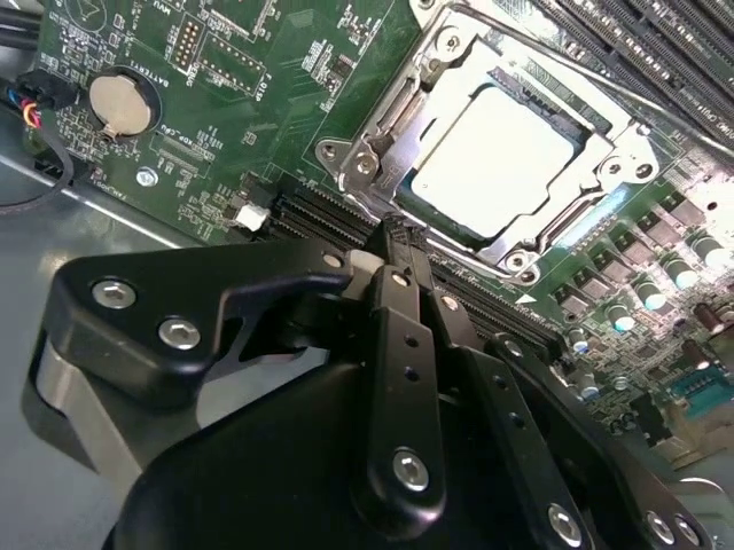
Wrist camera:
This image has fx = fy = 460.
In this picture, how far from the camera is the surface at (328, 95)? 0.148 m
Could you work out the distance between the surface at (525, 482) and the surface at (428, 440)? 0.016 m
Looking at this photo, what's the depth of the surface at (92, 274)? 0.072 m
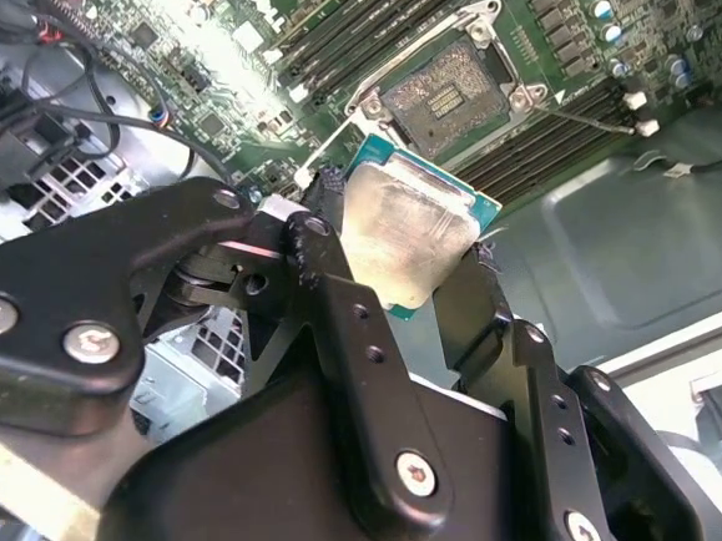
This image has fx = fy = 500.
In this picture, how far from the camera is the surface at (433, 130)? 0.296 m
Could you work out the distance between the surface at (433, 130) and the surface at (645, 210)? 0.126 m
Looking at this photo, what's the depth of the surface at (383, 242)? 0.147 m
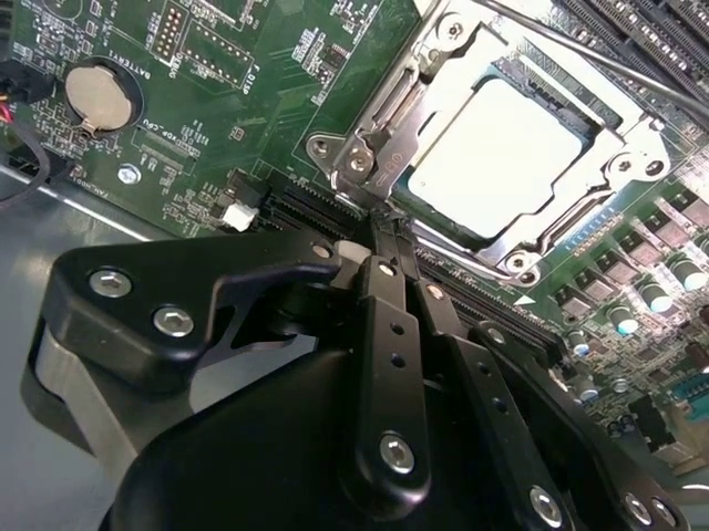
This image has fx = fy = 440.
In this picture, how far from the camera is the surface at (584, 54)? 0.122 m
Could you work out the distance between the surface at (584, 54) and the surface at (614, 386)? 0.153 m
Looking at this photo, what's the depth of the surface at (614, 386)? 0.203 m
